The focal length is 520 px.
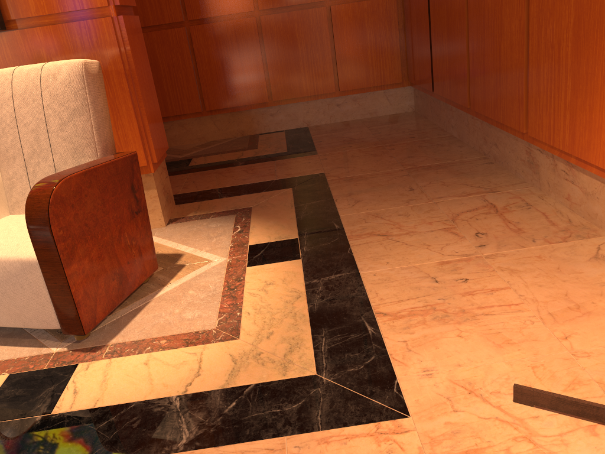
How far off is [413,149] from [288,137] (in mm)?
1322

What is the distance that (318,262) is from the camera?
2.27 metres

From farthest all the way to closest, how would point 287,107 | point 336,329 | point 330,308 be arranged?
point 287,107 → point 330,308 → point 336,329

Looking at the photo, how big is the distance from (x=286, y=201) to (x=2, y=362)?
165 centimetres

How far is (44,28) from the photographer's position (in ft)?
8.30

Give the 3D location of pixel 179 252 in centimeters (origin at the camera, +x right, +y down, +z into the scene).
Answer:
(-60, 23, 257)

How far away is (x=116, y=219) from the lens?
6.74ft

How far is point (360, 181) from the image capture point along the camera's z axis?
3.23m

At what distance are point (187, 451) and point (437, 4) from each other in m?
3.39

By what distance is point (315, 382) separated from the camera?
5.03ft

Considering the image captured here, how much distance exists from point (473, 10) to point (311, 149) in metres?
1.58

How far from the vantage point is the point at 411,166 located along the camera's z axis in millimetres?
3368

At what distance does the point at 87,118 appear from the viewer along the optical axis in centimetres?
209

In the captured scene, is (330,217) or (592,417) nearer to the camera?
(592,417)

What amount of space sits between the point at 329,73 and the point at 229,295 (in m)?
3.20

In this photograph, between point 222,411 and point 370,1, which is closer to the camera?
point 222,411

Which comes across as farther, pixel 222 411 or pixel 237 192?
pixel 237 192

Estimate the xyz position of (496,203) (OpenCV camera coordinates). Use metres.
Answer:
(0.97, -0.01, 2.62)

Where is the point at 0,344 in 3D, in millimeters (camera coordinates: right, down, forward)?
(-1143, 523, 1981)

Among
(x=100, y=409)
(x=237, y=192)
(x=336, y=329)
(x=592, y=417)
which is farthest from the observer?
(x=237, y=192)

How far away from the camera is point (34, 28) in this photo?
253 centimetres

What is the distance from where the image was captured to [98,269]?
195cm

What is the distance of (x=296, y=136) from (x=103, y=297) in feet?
9.66
